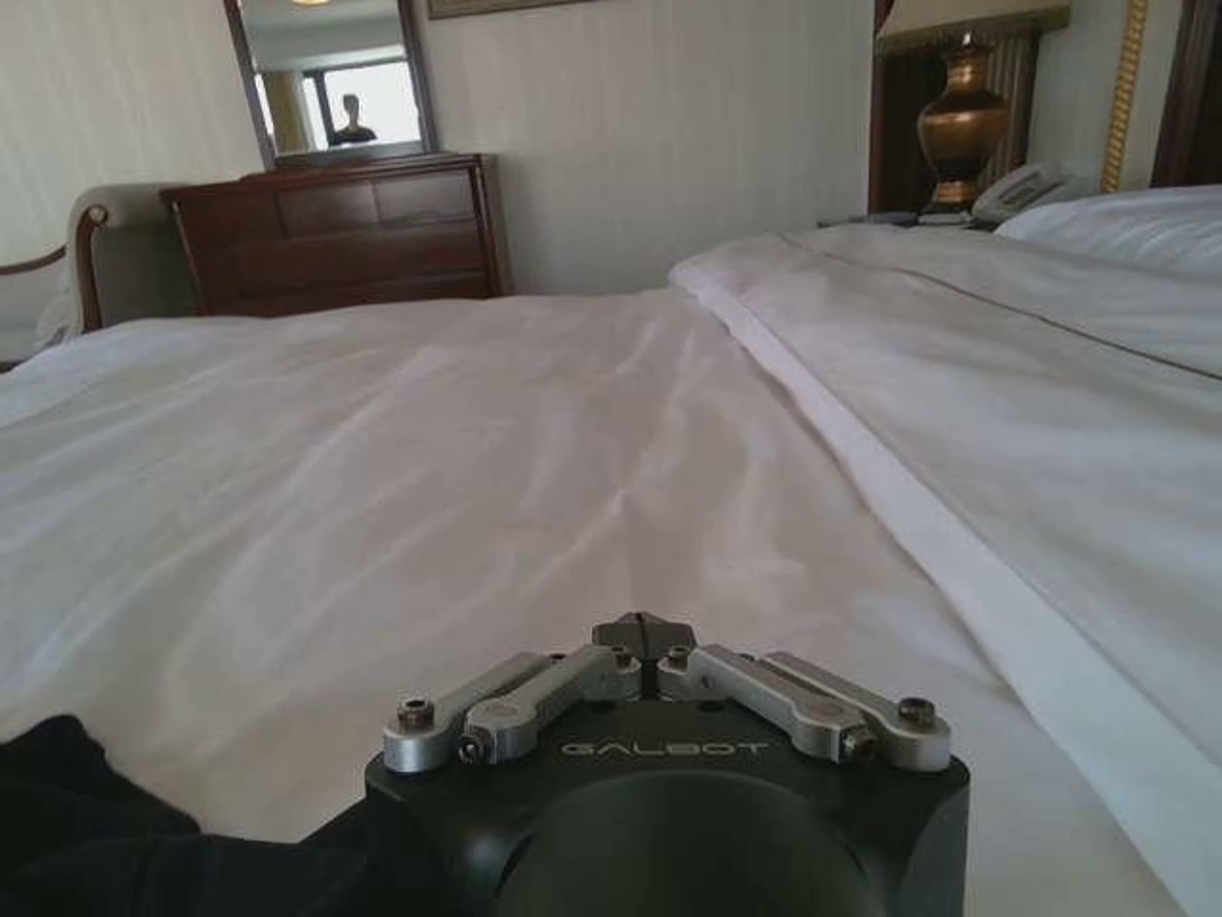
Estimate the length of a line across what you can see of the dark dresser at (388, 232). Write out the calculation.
Real size ~ 113.2 cm
Edges: (188, 253), (497, 222)
Apparent size = sqrt((497 - 188)**2 + (253 - 222)**2) = 311 px
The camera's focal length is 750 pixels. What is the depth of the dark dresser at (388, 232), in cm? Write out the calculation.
Distance = focal length * real size / apparent size = 750 * 113.2 / 311 = 273.0 cm
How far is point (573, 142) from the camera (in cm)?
302.9
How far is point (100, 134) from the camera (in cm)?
296.8
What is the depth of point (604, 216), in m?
3.141
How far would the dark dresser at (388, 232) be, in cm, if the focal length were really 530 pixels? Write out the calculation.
Distance = focal length * real size / apparent size = 530 * 113.2 / 311 = 192.9 cm
